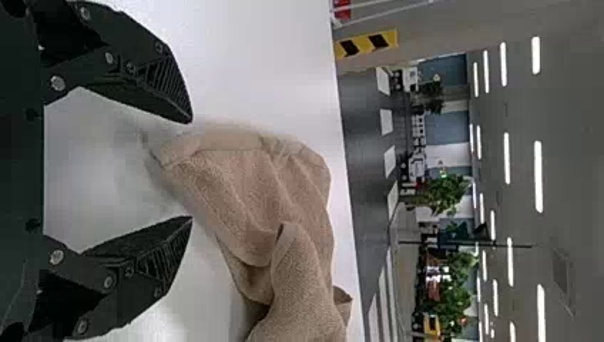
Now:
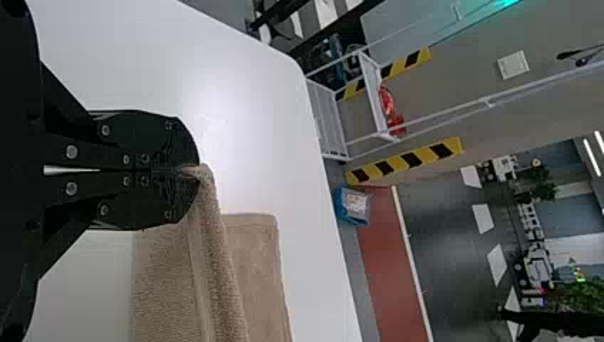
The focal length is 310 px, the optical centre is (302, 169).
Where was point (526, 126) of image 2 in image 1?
[454, 26]
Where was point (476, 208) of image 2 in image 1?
[383, 113]
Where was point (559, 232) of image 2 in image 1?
[437, 141]
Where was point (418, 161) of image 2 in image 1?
[355, 50]
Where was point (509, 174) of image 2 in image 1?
[413, 86]
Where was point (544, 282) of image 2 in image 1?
[419, 178]
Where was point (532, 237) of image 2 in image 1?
[417, 143]
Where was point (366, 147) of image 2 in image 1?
hidden
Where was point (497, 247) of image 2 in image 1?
[392, 147]
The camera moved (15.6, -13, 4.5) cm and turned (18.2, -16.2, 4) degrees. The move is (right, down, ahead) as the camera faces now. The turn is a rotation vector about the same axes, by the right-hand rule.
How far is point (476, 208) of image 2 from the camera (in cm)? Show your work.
Match in image 1: (383, 113)
Lens distortion: small
Without the rotation = (383, 113) rotated by (-18.2, 16.2, -4) degrees = (485, 203)
Disparity in x = 485 − 476 = 9 px, too small to triangulate
Estimated depth ≈ 607.1 cm
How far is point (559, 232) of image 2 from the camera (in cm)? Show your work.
Match in image 1: (437, 141)
Lens distortion: small
Without the rotation = (437, 141) rotated by (-18.2, 16.2, -4) degrees = (565, 231)
Disparity in x = 565 − 559 = 6 px, too small to triangulate
Estimated depth ≈ 1105.8 cm
